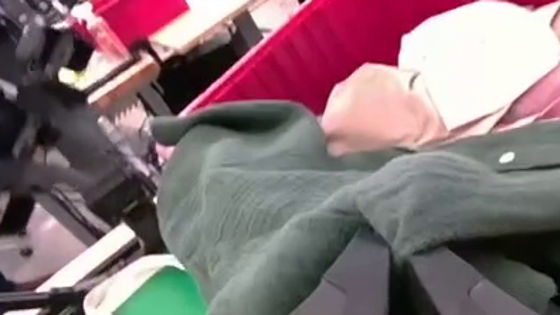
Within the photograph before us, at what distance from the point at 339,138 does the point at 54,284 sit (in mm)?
612

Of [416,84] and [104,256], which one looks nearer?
[416,84]

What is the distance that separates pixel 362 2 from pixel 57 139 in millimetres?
451

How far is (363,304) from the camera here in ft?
0.217

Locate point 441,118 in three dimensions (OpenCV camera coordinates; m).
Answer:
(0.159, -0.039, 0.440)

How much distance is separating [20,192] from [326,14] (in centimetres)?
43.3

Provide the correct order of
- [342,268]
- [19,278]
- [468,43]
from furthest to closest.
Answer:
[19,278] > [468,43] > [342,268]

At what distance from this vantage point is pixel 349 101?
509 mm

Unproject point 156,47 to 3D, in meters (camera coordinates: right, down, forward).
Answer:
(-0.558, -0.507, 2.251)

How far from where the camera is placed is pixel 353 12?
0.675 m

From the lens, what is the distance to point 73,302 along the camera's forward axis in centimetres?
75.5

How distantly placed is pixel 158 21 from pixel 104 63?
0.320 metres

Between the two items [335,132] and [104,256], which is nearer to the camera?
[335,132]

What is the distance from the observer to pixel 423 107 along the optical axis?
0.453 m

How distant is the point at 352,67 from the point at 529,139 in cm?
37.1

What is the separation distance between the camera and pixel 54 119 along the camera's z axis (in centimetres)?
42.8

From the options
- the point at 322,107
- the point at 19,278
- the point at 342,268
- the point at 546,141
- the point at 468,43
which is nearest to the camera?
the point at 342,268

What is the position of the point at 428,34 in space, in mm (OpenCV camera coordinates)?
(175, -144, 529)

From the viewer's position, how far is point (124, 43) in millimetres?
2241

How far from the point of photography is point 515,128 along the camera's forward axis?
0.371 metres

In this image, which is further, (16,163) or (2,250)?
(2,250)

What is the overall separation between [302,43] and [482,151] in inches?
13.38

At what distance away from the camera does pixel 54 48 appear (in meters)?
0.414
